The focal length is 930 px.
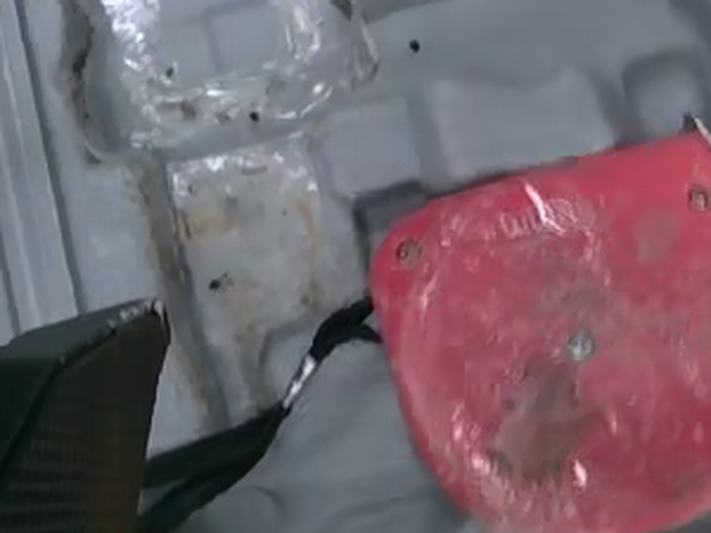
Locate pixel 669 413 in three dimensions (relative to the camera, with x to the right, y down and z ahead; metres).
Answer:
(0.048, 0.022, 0.141)

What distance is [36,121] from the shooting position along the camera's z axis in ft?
0.55

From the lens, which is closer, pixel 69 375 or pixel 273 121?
pixel 69 375

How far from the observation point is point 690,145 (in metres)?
0.14

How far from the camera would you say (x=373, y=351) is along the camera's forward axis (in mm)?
166

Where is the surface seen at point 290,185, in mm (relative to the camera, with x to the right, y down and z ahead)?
(-12, -15, 171)

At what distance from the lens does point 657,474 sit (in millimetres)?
139

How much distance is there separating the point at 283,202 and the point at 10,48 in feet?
0.18

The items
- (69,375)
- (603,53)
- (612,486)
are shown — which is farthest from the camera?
(603,53)

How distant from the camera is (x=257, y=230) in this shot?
17.1cm

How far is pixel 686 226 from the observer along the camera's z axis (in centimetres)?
14.5

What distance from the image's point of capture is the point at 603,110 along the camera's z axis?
16.2 centimetres

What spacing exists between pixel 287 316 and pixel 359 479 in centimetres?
3.1

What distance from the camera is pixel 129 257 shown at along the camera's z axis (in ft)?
0.55

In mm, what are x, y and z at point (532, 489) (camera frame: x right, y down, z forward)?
(27, 33, 141)

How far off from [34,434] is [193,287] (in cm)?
10.1

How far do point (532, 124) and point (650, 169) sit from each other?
0.03 metres

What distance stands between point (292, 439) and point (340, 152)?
52 millimetres

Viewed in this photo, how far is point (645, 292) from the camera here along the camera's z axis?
144 mm

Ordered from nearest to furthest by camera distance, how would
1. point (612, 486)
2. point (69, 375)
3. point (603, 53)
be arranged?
point (69, 375), point (612, 486), point (603, 53)

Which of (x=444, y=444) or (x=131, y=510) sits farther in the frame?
(x=444, y=444)

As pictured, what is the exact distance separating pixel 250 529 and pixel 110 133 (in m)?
0.08

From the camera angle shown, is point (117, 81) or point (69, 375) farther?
point (117, 81)
